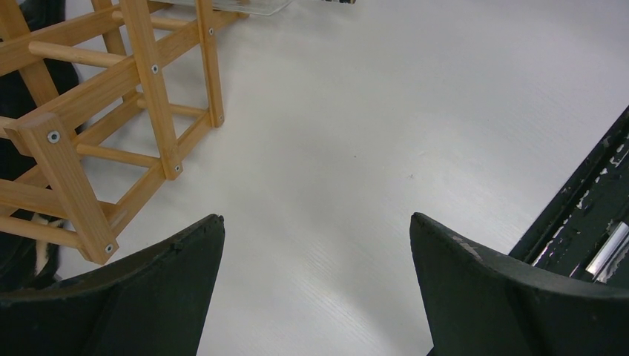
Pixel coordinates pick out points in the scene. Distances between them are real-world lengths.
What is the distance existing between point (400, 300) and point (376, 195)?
12.7 cm

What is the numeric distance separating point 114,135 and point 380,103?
0.356 m

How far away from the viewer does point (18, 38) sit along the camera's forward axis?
267 millimetres

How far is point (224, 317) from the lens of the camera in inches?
15.44

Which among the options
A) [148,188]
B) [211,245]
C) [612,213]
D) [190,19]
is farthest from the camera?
[190,19]

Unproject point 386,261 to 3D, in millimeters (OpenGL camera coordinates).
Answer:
(80, -99, -384)

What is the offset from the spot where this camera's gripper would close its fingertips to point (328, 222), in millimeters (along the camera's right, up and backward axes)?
(13, -35, -245)

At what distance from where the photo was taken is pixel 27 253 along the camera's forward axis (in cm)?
37.7

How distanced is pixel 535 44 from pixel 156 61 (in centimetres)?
43.2

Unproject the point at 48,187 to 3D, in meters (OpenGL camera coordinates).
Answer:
(-0.253, -0.008, -0.297)

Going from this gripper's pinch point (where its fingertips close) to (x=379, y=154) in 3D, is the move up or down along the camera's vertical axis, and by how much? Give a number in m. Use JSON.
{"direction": "up", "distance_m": 0.048}

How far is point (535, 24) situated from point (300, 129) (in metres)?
0.324

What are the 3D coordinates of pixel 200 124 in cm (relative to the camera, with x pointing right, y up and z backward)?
(-14.2, 6.4, -38.1)

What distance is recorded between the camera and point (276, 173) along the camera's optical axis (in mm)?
406

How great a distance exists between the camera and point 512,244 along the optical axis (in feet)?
1.227

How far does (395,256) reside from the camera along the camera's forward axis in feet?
1.257

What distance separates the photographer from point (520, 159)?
15.07 inches

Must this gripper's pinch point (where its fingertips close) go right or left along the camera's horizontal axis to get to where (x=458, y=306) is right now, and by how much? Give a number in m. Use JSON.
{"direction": "right", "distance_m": 0.044}

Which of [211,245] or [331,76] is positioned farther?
[331,76]

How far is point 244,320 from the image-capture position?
1.279 ft

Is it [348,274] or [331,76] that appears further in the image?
[331,76]

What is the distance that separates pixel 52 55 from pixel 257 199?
0.239 m

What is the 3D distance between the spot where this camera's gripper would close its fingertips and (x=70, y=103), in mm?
183

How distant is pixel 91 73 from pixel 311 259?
1.307 ft

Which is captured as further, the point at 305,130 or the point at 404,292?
the point at 305,130

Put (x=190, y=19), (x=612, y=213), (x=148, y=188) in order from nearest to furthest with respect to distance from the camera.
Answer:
(x=148, y=188), (x=612, y=213), (x=190, y=19)

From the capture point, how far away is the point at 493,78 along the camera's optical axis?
15.58 inches
